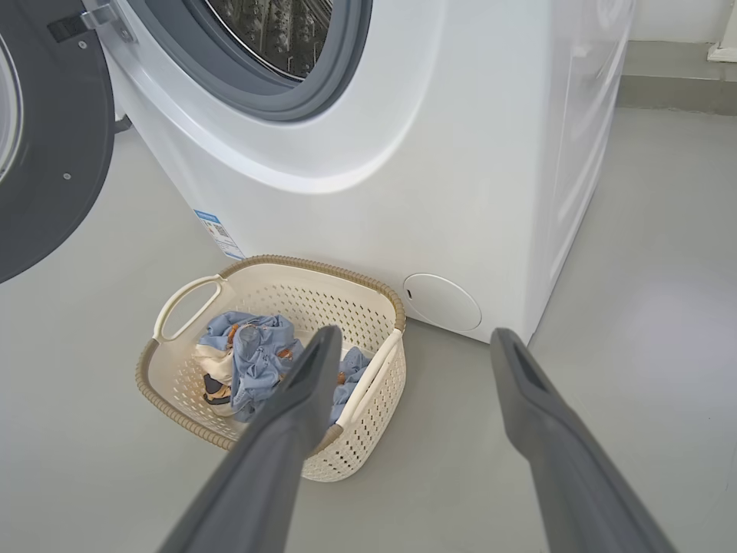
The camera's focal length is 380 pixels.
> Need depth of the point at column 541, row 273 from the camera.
0.383m
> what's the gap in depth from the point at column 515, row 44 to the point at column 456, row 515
0.151m
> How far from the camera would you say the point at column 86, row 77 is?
0.436m
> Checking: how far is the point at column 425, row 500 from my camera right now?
0.385m
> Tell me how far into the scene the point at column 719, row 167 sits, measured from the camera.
0.609m
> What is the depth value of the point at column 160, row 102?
0.491m
